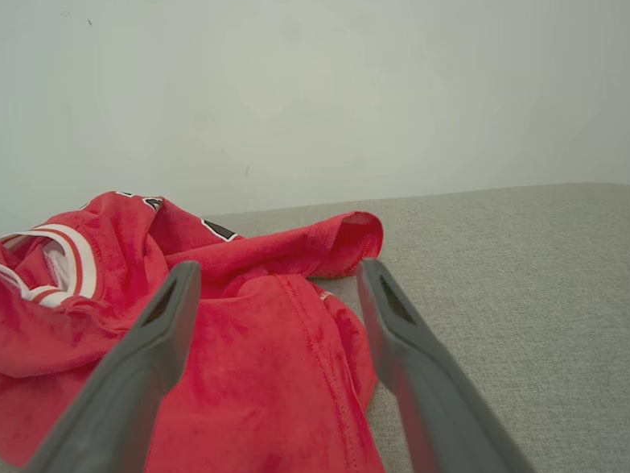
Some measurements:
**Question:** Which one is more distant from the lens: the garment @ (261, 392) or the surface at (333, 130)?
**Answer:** the surface at (333, 130)

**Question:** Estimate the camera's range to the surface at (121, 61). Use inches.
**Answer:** approx. 23.3 inches

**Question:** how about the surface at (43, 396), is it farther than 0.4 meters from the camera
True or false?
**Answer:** false

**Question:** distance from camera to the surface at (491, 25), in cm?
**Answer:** approx. 55.6 centimeters

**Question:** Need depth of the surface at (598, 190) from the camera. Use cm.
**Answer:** approx. 45.2 centimeters

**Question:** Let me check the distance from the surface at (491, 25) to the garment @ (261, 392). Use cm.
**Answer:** approx. 57.4 centimeters

